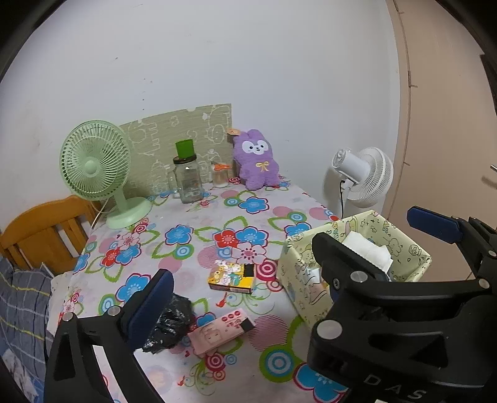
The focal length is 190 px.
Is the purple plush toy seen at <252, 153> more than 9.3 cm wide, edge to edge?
Yes
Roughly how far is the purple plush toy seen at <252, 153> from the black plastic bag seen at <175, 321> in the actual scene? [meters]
I'd say 0.524 m.
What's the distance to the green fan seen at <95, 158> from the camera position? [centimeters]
It's roughly 32.4 cm from the lens.
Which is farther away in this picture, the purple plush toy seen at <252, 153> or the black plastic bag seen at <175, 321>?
The more distant is the purple plush toy.
